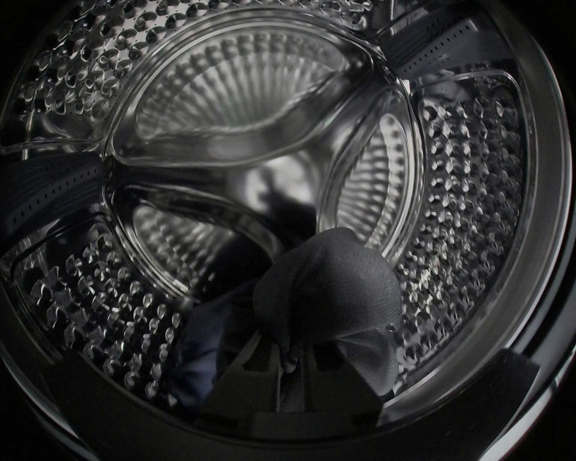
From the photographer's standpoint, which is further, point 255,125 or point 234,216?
point 234,216

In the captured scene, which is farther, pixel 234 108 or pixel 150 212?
pixel 150 212

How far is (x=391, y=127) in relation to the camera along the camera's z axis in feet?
0.603

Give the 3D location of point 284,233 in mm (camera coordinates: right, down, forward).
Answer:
(-4, 3, 178)

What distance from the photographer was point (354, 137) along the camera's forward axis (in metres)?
0.164

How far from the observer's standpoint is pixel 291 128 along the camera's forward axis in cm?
14.4

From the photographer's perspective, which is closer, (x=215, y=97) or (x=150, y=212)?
(x=215, y=97)

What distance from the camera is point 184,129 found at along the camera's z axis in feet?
0.451

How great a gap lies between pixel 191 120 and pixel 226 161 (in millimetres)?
69

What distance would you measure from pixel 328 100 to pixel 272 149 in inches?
3.57

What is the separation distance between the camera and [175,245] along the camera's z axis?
19.1cm

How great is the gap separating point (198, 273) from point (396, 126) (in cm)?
37.7

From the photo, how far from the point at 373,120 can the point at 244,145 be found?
175 mm

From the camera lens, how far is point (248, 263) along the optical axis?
0.666ft

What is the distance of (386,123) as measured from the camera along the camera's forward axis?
0.588 ft

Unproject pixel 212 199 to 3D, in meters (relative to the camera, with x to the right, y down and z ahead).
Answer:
(-0.085, -0.035, 0.165)

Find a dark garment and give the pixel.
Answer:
[327,288]

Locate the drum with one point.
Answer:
(468,181)

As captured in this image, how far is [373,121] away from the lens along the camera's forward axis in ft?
0.548
